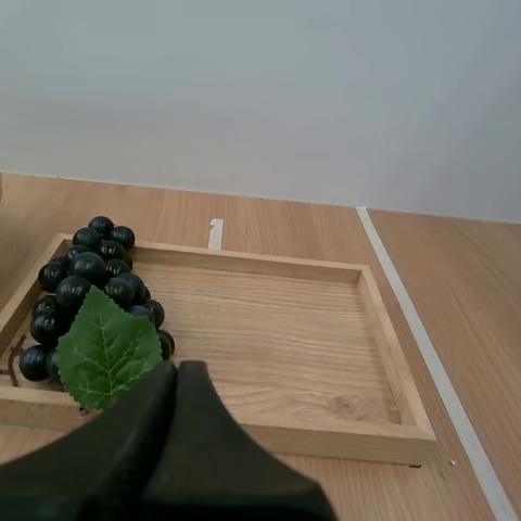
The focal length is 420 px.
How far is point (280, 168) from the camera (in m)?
0.467
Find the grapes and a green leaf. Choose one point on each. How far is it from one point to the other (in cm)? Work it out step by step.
Grapes: at (86, 287), depth ≈ 23.5 cm
Green leaf: at (104, 345), depth ≈ 21.9 cm
Offset across the image ≈ 3.3 cm
Depth offset = 23.5 − 21.9 = 1.6 cm
Total distance = √(offset across the image² + depth offset²) = √(3.3² + 1.6²) = 3.7 cm
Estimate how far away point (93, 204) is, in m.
0.440
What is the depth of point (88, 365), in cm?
21.2
